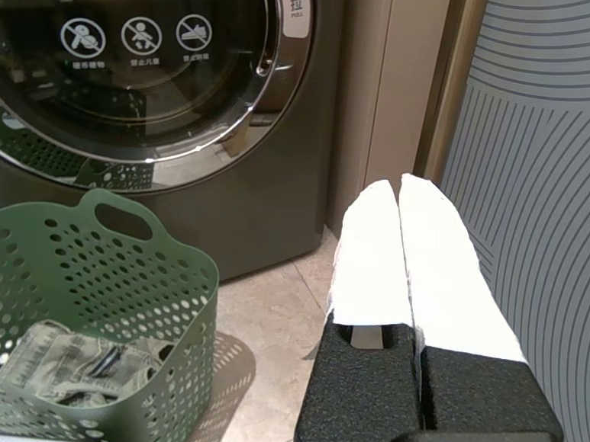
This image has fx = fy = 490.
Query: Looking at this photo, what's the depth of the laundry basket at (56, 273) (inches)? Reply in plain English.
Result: The estimated depth of the laundry basket at (56, 273) from the camera is 36.1 in.
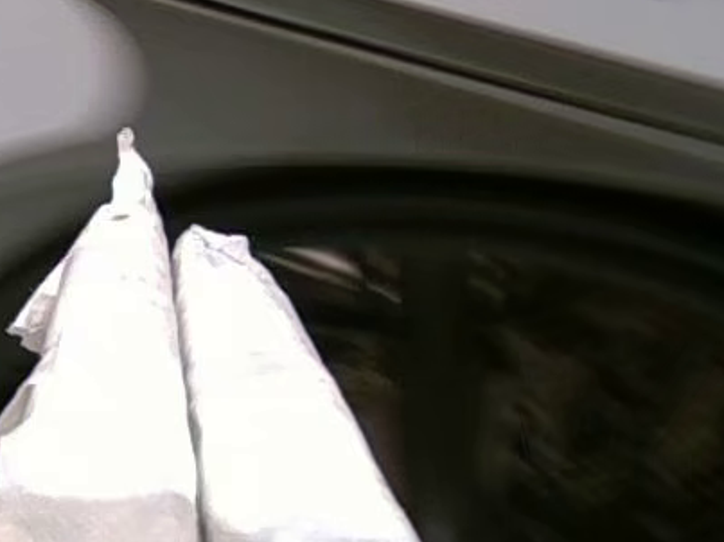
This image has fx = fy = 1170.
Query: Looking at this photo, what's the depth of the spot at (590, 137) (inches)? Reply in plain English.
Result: The estimated depth of the spot at (590, 137) from the camera is 10.5 in.
